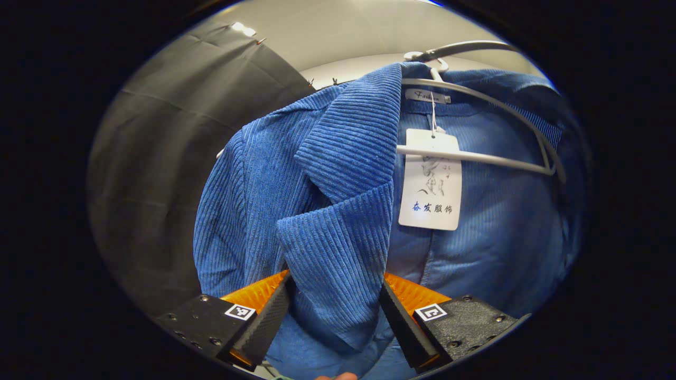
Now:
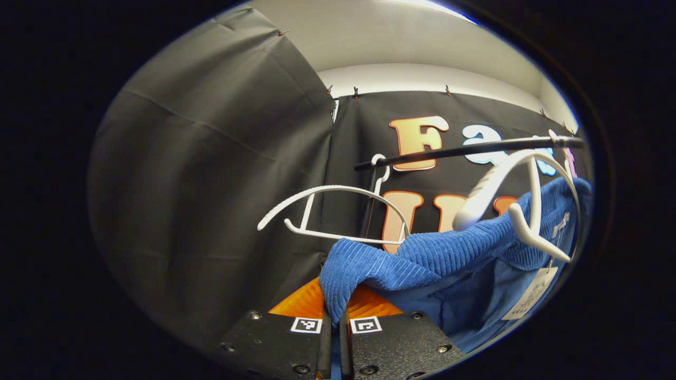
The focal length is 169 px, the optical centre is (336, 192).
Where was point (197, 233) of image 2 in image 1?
[193, 186]
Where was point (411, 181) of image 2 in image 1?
hidden
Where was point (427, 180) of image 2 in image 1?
hidden
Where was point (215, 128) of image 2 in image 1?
[211, 117]
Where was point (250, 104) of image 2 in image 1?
[237, 99]
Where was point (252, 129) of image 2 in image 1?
[238, 116]
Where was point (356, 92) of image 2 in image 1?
[335, 82]
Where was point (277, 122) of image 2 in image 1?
[259, 111]
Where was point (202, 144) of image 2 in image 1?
[201, 127]
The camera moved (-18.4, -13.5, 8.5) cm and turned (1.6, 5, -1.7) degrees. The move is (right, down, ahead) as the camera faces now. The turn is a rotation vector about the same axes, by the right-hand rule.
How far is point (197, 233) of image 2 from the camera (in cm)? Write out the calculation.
In image 1: (193, 186)
Lens distortion: too large to triangulate
Depth by eye ≈ 28.5 cm
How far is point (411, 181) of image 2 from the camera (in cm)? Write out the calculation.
In image 1: hidden, so can't triangulate
Depth by eye ≈ 61.0 cm
